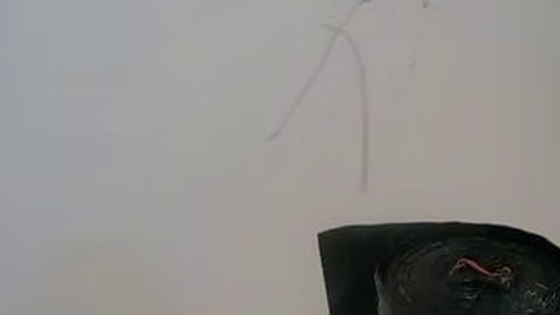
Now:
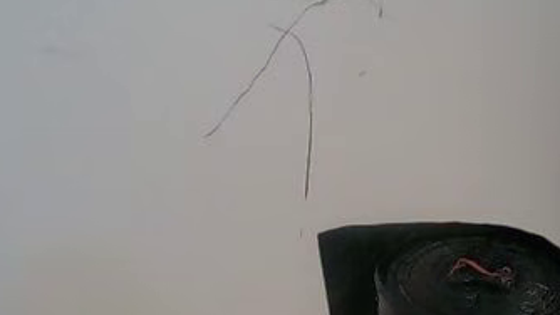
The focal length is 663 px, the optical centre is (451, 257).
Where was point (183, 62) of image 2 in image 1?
[246, 69]
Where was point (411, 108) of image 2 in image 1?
[459, 94]
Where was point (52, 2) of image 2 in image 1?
[127, 22]
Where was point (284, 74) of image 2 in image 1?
[338, 72]
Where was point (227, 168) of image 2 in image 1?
[290, 166]
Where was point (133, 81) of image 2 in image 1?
[201, 90]
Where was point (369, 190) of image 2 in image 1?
[422, 178]
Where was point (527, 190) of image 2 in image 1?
out of view
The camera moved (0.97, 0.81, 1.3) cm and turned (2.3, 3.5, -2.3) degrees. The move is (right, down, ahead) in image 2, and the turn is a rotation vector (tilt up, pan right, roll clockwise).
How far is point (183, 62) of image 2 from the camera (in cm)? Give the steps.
In image 1: (246, 69)
Lens distortion: small
With the camera's turn undone = (246, 69) rotated by (-2.3, -3.5, 2.3) degrees = (211, 85)
Disparity in x = 211 - 183 = 28 px
Pixels from centre = 211 - 451 = -240 px
Depth = (focal length · move right - pixels from centre · move ahead) / disparity = (663 · 0.97 - (-240) · 1.3) / 28 = (643.11 - (-312)) / 28 = 955.11 / 28 = 34.1 cm
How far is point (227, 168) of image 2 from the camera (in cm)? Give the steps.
In image 1: (290, 166)
Lens distortion: small
With the camera's turn undone = (290, 166) rotated by (-2.3, -3.5, 2.3) degrees = (251, 184)
Disparity in x = 251 - 227 = 24 px
Pixels from centre = 251 - 451 = -200 px
Depth = (focal length · move right - pixels from centre · move ahead) / disparity = (663 · 0.97 - (-200) · 1.3) / 24 = (643.11 - (-260)) / 24 = 903.11 / 24 = 37.6 cm
